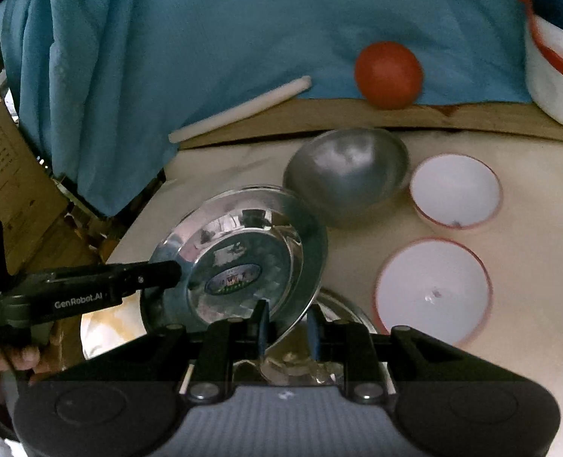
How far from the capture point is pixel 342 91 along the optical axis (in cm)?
30.4

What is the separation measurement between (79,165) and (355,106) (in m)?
0.37

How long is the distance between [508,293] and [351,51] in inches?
11.48

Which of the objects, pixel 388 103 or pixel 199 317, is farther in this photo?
pixel 388 103

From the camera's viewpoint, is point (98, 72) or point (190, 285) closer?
point (190, 285)

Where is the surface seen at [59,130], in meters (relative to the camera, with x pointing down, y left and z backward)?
(-0.120, 0.264, -0.241)

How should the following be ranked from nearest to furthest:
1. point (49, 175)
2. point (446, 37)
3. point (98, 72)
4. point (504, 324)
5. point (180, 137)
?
point (504, 324)
point (446, 37)
point (98, 72)
point (49, 175)
point (180, 137)

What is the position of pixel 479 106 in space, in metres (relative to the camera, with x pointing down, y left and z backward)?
(-0.124, -0.195, -0.208)

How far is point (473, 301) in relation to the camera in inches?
6.28

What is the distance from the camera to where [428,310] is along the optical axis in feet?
0.62

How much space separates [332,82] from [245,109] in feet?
0.39

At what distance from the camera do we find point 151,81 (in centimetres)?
34.9

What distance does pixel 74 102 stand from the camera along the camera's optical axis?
9.03 inches

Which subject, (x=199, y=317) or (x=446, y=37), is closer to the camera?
(x=199, y=317)

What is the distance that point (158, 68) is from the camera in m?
0.34

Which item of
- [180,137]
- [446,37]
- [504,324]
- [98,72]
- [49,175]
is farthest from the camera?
[180,137]

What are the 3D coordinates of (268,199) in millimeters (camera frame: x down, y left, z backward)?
(-20, 9, -198)

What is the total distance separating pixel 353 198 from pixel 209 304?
6.44 inches

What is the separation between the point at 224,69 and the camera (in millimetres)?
345

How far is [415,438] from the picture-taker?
0.117 ft

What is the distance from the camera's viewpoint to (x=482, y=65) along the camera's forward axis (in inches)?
8.21

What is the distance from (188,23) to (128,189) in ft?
0.90

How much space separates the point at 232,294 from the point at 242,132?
0.25 m
